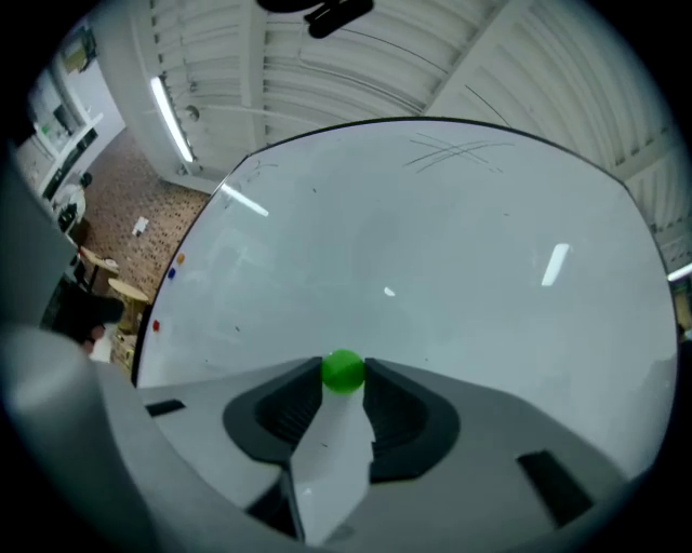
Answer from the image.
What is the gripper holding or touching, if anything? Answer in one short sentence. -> The gripper has a round green piece between its fingertips.
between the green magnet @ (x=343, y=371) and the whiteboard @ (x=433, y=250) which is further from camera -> the whiteboard
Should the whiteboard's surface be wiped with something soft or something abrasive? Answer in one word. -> Soft
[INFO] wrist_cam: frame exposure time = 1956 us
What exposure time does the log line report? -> 1956 us
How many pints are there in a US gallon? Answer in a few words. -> Eight pints
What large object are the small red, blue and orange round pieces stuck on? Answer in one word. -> Whiteboard
